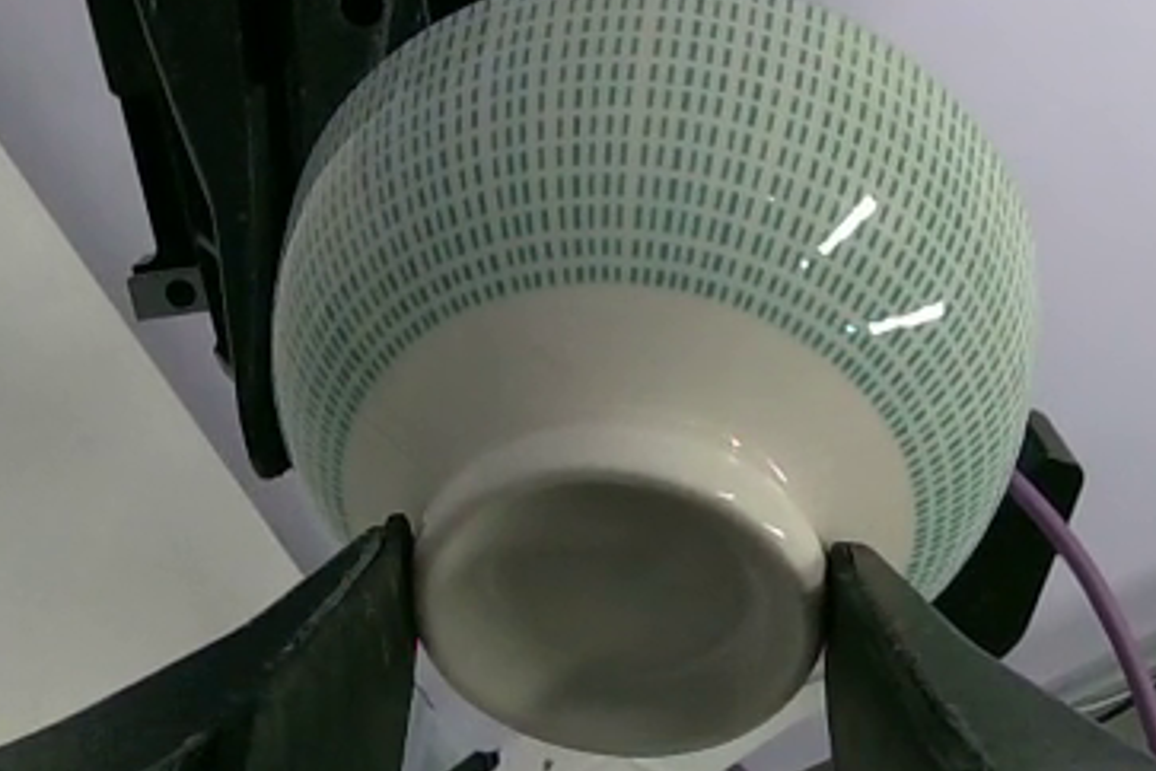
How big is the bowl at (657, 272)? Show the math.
Physical span ~ 8.6 cm
Edge pixels: (405, 515), (958, 105)
Apparent span = sqrt((958 - 405)**2 + (515 - 105)**2) = 688 px
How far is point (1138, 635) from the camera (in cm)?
91.6
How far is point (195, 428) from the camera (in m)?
0.796
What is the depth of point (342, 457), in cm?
15.9
